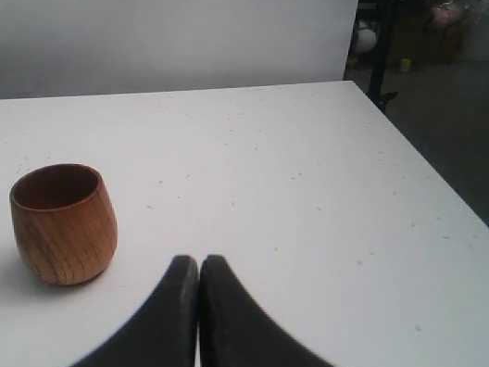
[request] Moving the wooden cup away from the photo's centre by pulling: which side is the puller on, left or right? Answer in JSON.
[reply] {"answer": "left"}
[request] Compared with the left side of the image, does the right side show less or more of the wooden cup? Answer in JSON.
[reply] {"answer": "less"}
